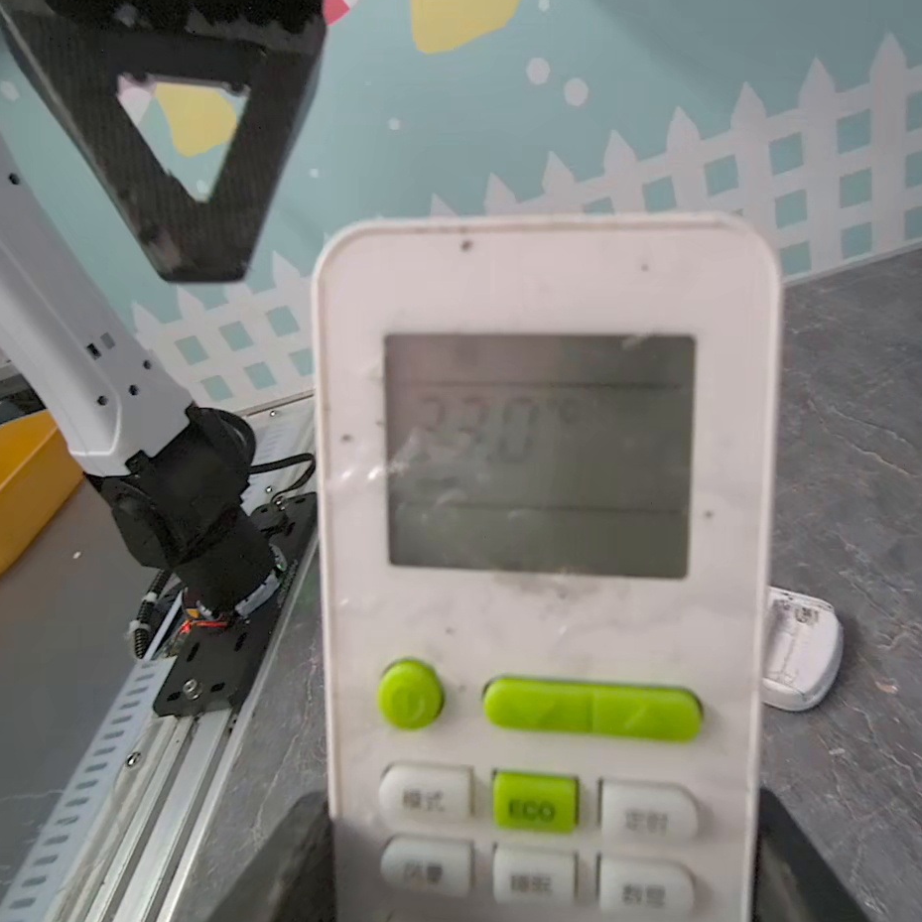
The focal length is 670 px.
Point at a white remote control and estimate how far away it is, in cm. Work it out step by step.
Position in the image: (550, 359)
Opposite edges: (325, 648), (762, 648)
Size in the image = 762 − 325 = 437 px
Physical size ≈ 5.4 cm
Distance from the camera = focal length × physical size ÷ size in the image = 670 × 5.4 ÷ 437 = 8.3 cm
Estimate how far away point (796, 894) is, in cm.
7.7
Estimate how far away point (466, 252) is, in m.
0.077
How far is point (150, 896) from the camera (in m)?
0.361
